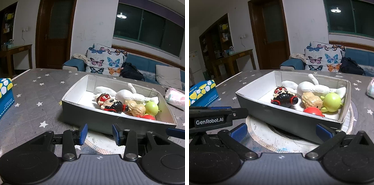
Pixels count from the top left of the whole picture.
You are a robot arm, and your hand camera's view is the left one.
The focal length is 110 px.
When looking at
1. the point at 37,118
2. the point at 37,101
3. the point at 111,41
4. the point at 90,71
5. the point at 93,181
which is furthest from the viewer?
the point at 111,41

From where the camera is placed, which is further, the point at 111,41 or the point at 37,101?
the point at 111,41

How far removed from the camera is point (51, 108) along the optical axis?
31.3 centimetres

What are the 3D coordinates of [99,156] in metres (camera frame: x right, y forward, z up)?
(0.004, 0.059, -0.041)

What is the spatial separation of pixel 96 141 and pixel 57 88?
28.7 cm

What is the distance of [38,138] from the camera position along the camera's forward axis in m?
0.076

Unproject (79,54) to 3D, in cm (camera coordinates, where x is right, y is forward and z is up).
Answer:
(-20.8, 162.8, 61.3)

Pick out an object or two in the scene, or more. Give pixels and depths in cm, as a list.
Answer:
- white plush toy (128, 94): 33.4 cm
- peanut toy (135, 109): 28.7 cm
- grey cardboard box (85, 115): 22.7 cm
- red-and-black doll (111, 103): 27.4 cm

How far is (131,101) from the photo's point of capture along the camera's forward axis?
0.314 meters

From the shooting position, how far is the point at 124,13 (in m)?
1.998

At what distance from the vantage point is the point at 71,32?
1802 millimetres

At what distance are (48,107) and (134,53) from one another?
2.235m

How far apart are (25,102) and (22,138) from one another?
16.3cm

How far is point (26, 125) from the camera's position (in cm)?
23.7

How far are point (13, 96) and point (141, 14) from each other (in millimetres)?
2993

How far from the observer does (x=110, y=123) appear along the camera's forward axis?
0.219 metres

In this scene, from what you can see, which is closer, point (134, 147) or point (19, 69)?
point (134, 147)

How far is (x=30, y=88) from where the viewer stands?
41.3 cm
